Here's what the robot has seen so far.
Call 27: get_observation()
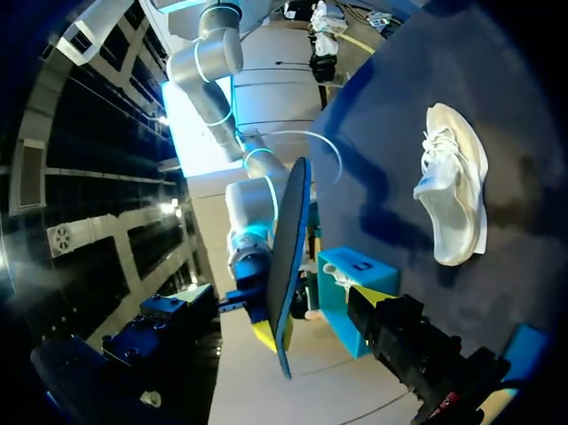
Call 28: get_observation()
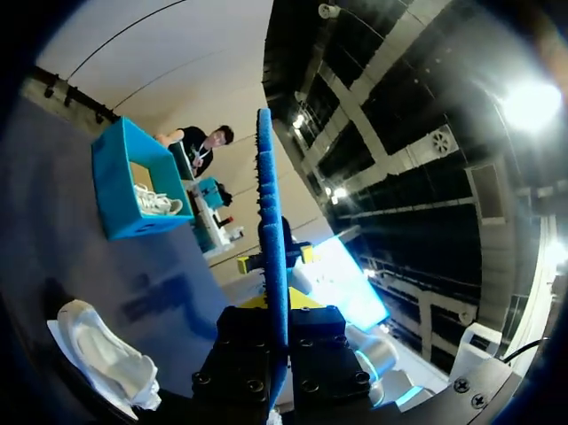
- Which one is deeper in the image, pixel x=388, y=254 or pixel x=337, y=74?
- Pixel x=388, y=254
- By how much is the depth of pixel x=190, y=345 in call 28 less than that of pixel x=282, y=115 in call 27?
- 1.60 m
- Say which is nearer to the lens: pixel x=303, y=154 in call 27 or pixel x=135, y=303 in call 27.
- Pixel x=303, y=154 in call 27
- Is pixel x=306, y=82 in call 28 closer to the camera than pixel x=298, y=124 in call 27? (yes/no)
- No
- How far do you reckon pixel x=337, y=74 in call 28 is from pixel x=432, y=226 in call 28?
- 4.19 m
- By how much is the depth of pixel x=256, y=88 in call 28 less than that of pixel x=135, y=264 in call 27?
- 1.08 m
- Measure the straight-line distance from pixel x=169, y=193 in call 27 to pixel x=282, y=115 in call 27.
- 4.43 m
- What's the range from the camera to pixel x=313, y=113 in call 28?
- 4.94 m
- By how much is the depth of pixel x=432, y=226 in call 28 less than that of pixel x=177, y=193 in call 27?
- 2.01 m
